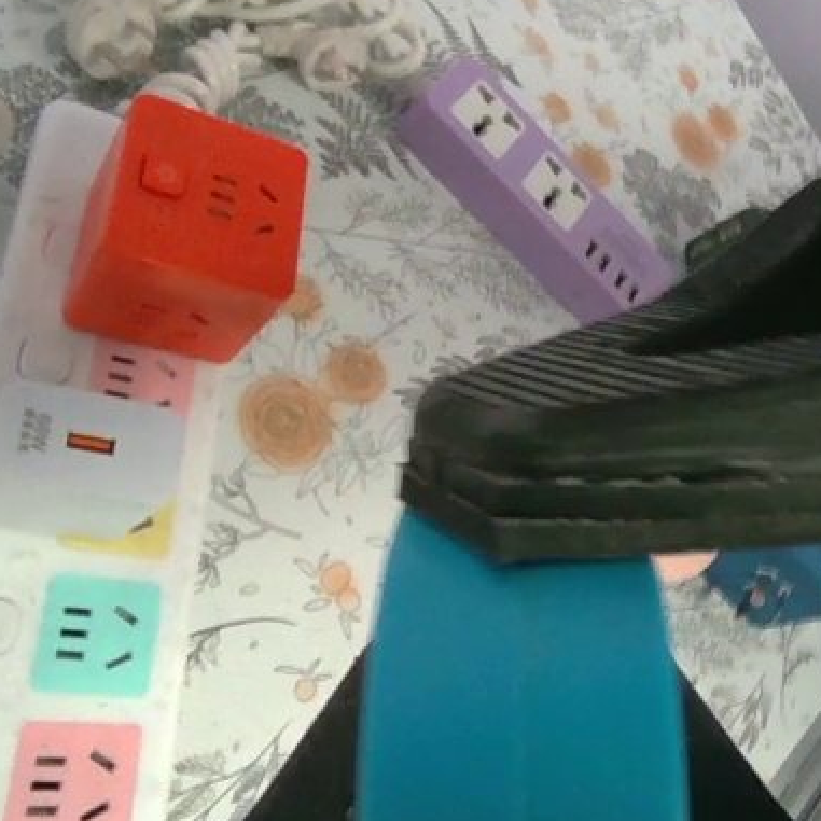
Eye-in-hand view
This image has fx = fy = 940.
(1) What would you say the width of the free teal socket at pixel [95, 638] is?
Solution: 3.4 cm.
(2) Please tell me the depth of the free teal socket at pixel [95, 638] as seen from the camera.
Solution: 28.1 cm.
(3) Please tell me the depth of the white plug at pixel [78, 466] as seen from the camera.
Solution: 24.8 cm.
